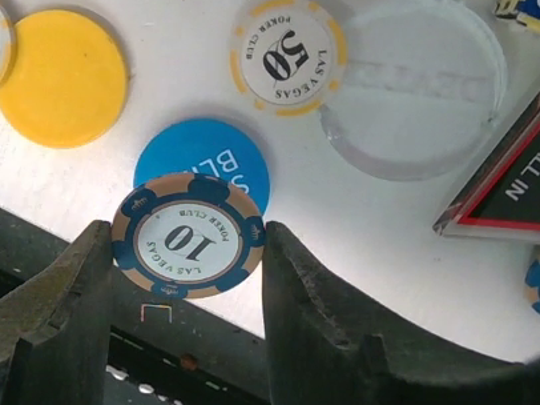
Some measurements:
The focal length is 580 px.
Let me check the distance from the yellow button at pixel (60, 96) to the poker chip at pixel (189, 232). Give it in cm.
9.0 centimeters

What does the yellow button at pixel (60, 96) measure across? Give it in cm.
4.3 centimeters

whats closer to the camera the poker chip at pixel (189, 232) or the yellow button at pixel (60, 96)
the poker chip

